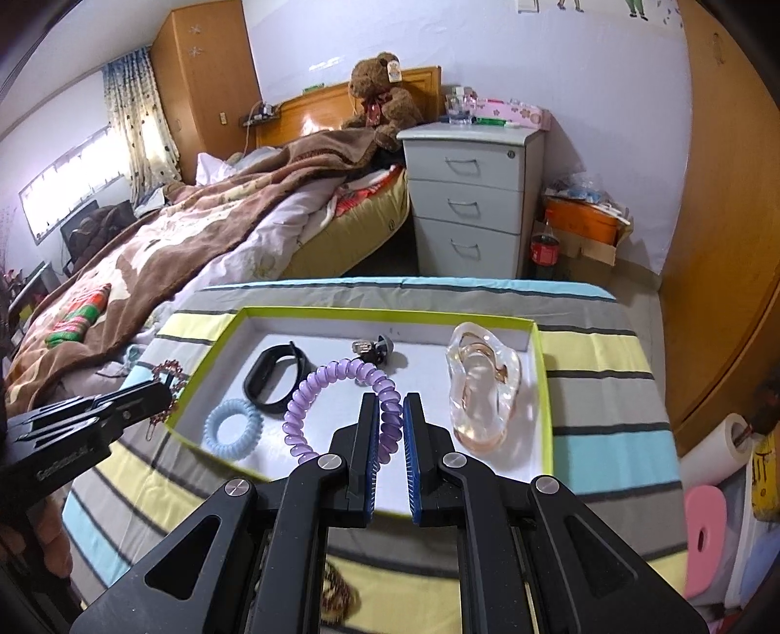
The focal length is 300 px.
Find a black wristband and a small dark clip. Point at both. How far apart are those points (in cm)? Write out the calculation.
Black wristband: at (275, 373), depth ≈ 25.7 cm
Small dark clip: at (376, 346), depth ≈ 24.3 cm
Difference in the image plane ≈ 9.6 cm
Depth difference = 25.7 − 24.3 = 1.4 cm
Distance = √(difference in the image plane² + depth difference²) = √(9.6² + 1.4²) = 9.7 cm
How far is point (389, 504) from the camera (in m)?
0.165
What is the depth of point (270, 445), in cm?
20.4
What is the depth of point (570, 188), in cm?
91.3
